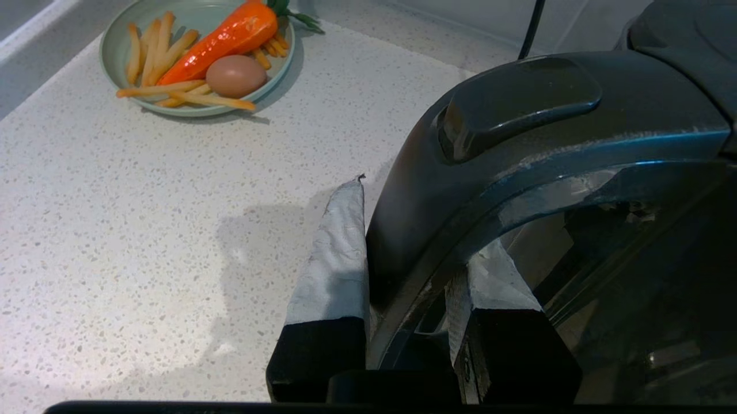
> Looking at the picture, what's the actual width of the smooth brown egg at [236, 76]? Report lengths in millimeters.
54 millimeters
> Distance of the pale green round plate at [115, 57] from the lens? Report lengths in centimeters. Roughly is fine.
40 centimeters
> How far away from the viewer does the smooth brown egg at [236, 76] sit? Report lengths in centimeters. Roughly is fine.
37 centimeters
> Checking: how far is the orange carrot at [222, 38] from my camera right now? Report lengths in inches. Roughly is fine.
15 inches
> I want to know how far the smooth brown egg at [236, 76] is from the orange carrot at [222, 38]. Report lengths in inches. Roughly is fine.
2 inches
